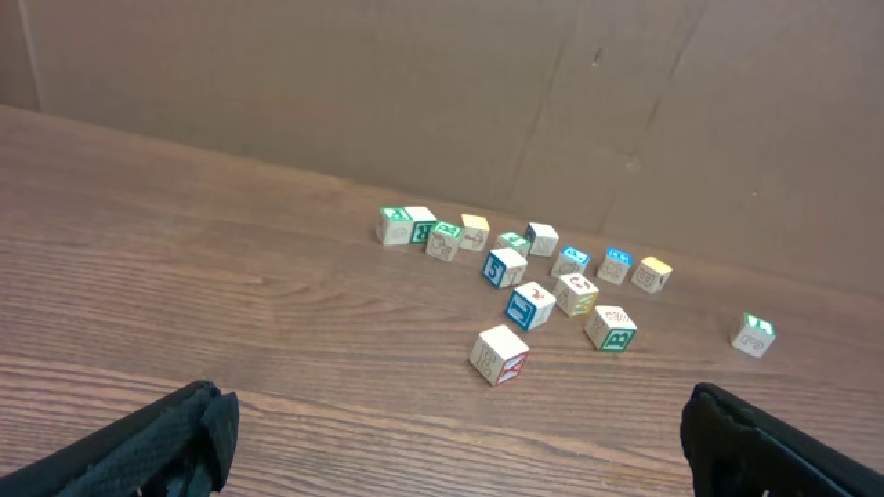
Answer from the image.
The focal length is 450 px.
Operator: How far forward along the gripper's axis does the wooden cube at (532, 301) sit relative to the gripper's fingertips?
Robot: 27.5 centimetres
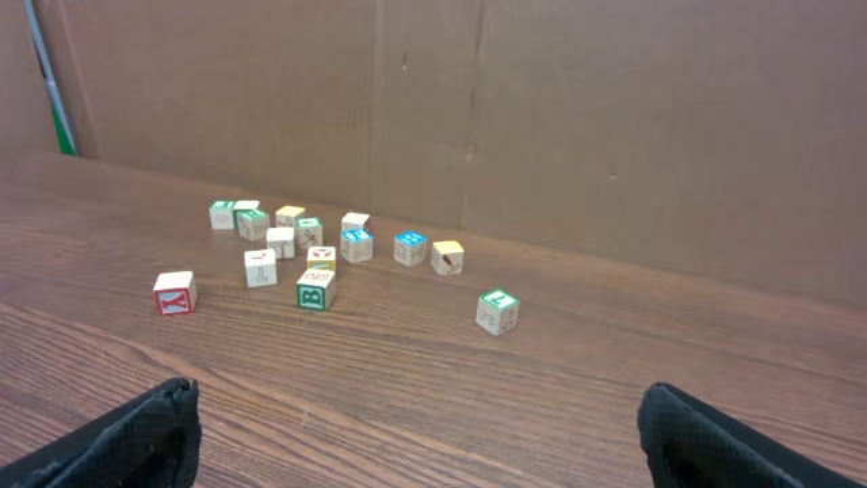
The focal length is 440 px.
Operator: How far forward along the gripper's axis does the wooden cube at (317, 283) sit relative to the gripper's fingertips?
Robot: 30.5 centimetres
